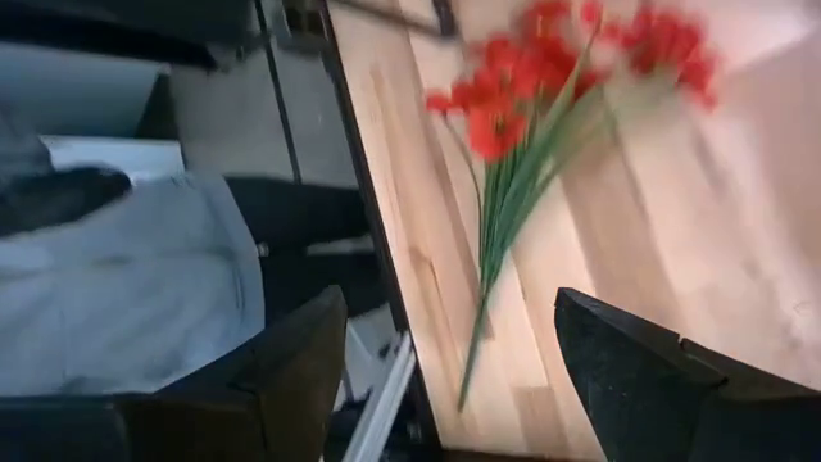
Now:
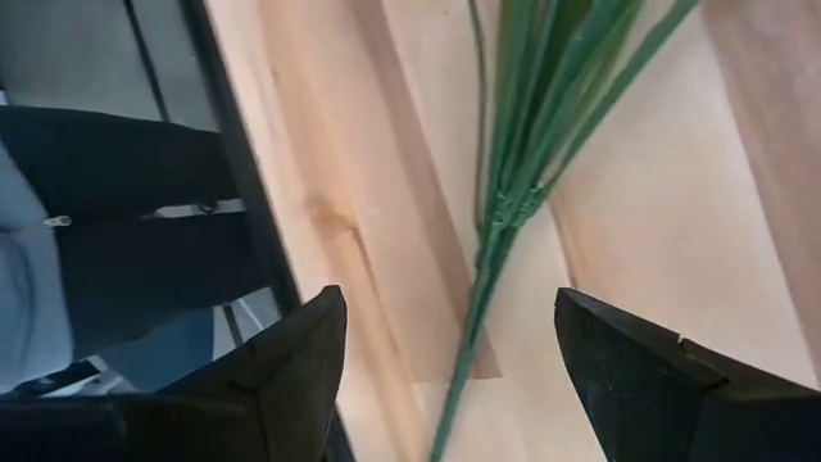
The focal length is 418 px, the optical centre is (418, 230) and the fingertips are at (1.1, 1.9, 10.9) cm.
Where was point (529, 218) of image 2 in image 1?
[503, 262]
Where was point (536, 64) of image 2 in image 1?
[499, 189]
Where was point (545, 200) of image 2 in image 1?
[510, 254]
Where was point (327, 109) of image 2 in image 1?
[421, 205]
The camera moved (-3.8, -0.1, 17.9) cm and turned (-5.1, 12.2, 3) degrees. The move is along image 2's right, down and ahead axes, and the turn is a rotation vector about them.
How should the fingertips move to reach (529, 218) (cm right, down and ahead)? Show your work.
Match in image 1: (503, 262)
Lens distortion: small
Corrected for the turn = (503, 262) rotated by (5.1, -12.2, -3) degrees = (413, 222)
Shift in x = 413 − 529 = -116 px
Pixels from centre = 413 − 418 = -5 px
Depth = (focal length × move right − pixels from centre × move ahead) ÷ shift = (418 × (-3.8) − (-5) × 17.9) ÷ (-116) = (-1588.4 − (-89.5)) ÷ (-116) = -1498.9 ÷ (-116) = 12.9 cm
Right of the camera = (x − centre x) × depth ÷ focal length = (529 − 418) × 12.9 ÷ 418 = 3.4 cm
Down from the camera = (y − centre y) × depth ÷ focal length = (218 − 230) × 12.9 ÷ 418 = -0.4 cm
From the fingertips = (right, down, depth) − fingertips = (3.4, -0.4, 12.9) − (1.1, 1.9, 10.9) = (2.3, -2.3, 2.0) cm
Between the fingers? no
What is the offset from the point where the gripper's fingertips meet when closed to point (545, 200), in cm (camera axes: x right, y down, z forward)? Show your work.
Match in image 1: (510, 254)
Lens distortion: small
Corrected for the turn = (510, 254) rotated by (5.1, -12.2, -3) degrees = (420, 214)
Shift in x = 420 − 545 = -125 px
Pixels from centre = 420 − 418 = 2 px
Depth = (focal length × move right − pixels from centre × move ahead) ÷ shift = (418 × (-3.8) − 2 × 17.9) ÷ (-125) = (-1588.4 − 35.8) ÷ (-125) = -1624.2 ÷ (-125) = 13.0 cm
Right of the camera = (x − centre x) × depth ÷ focal length = (545 − 418) × 13.0 ÷ 418 = 3.9 cm
Down from the camera = (y − centre y) × depth ÷ focal length = (200 − 230) × 13.0 ÷ 418 = -0.9 cm
From the fingertips = (right, down, depth) − fingertips = (3.9, -0.9, 13.0) − (1.1, 1.9, 10.9) = (2.8, -2.8, 2.1) cm
Between the fingers? no
